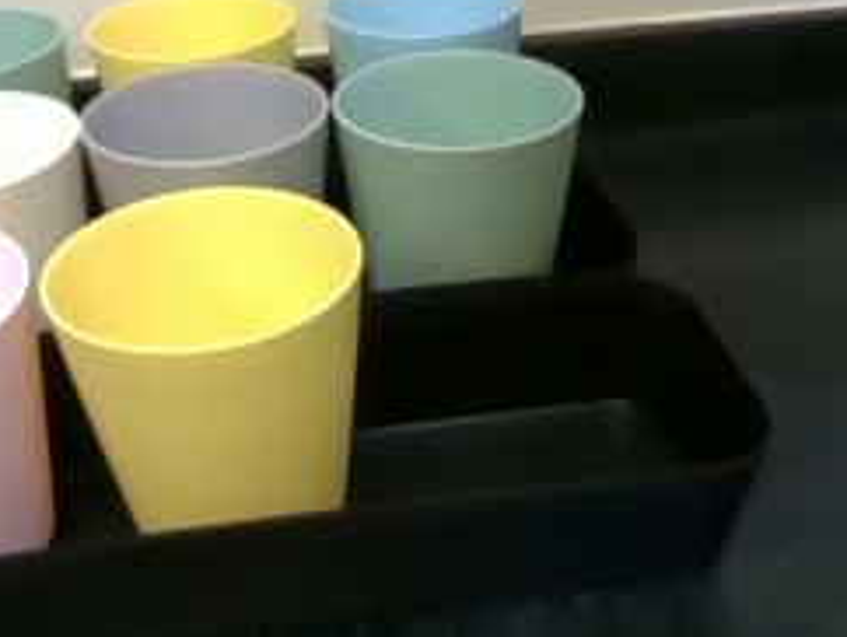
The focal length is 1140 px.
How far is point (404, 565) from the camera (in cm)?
27.0
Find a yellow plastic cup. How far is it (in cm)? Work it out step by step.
Pixel: (197, 288)
Edge pixels: (191, 190), (233, 520)
Apparent span = sqrt((233 - 191)**2 + (520 - 190)**2) = 333 px
Physical span ~ 8.5 cm
Distance = focal length * physical span / apparent span = 1140 * 8.5 / 333 = 29.1 cm
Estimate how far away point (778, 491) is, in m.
0.32
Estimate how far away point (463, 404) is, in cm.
34.0
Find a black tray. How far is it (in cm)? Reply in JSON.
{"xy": [565, 421], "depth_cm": 33.8}
